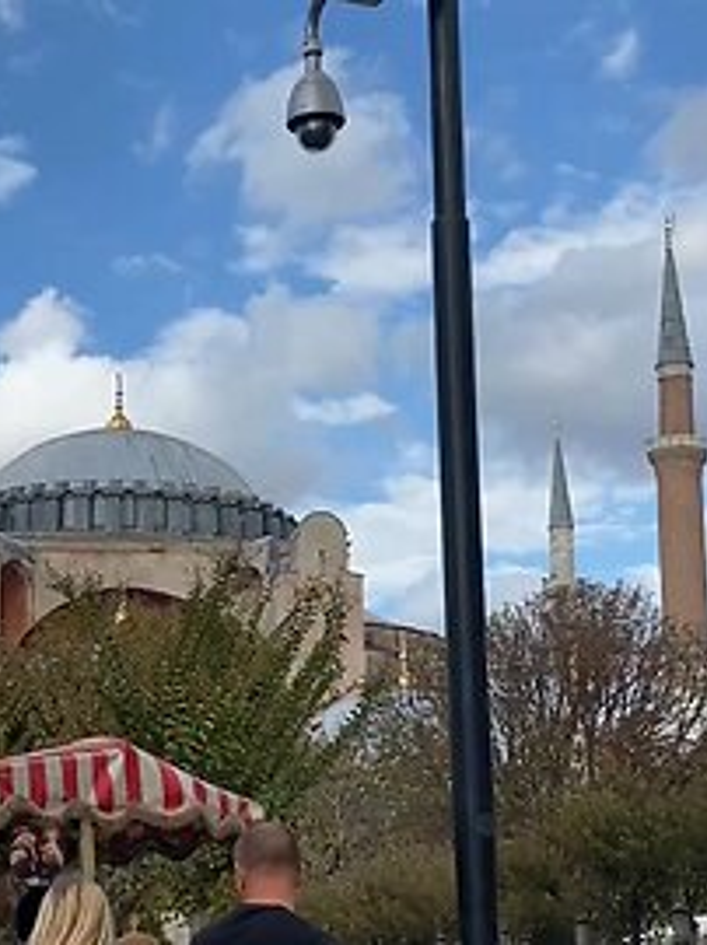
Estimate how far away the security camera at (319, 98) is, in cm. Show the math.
Edge pixels: (316, 56), (316, 152)
Real span ≈ 31.8 cm
Apparent span = 152 − 56 = 96 px
Focal length ≈ 2060 px
Depth = focal length × real span ÷ apparent span = 2060 × 31.8 ÷ 96 = 682.4 cm
